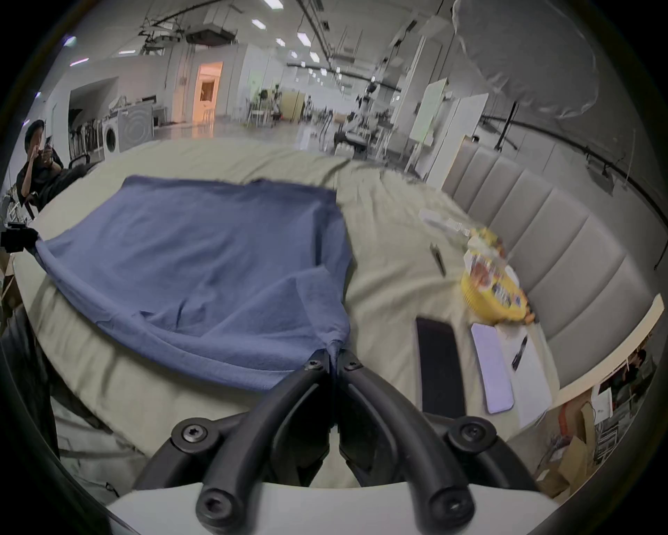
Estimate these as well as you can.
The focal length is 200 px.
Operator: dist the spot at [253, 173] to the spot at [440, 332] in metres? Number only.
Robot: 0.59
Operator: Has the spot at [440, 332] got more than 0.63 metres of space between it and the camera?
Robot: nope
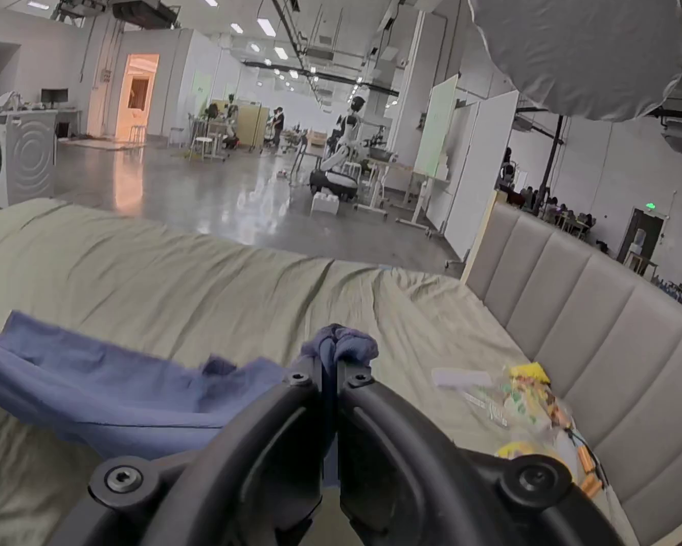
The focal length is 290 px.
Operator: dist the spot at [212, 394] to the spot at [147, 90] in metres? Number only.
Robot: 7.94
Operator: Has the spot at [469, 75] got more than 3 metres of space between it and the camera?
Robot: yep
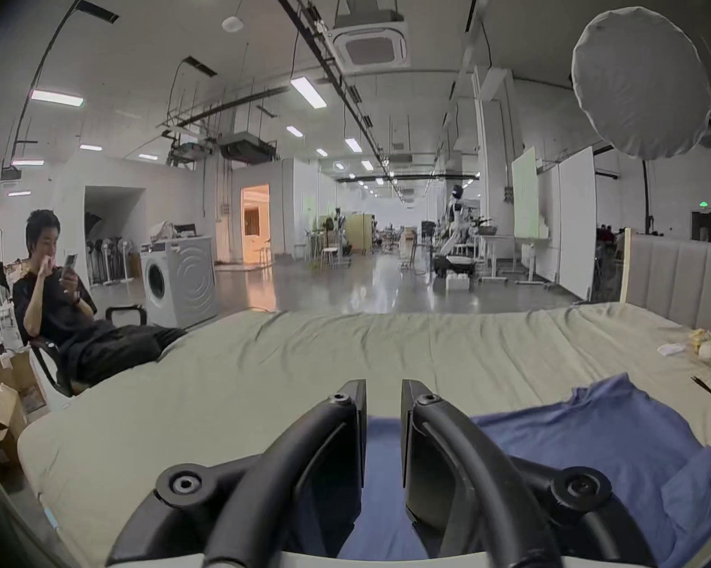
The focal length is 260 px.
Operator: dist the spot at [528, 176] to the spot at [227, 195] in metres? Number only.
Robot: 7.80
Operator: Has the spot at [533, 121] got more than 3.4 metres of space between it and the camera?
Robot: yep
